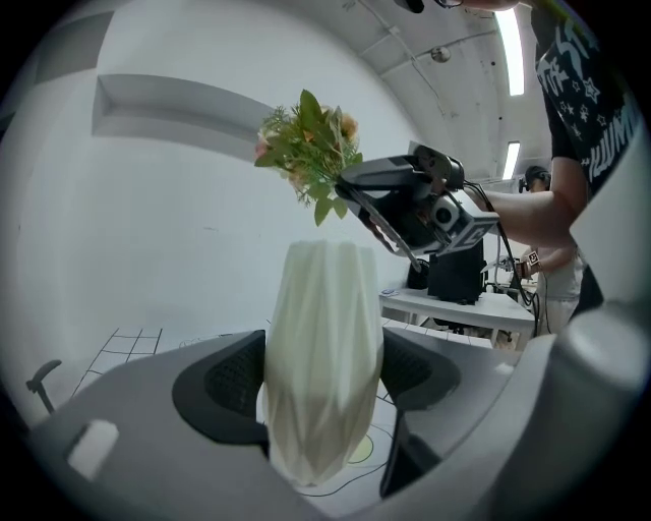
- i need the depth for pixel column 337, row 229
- Around 82.5 centimeters.
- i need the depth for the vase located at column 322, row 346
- Around 5.8 centimeters.
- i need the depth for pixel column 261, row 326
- Around 40.4 centimeters.
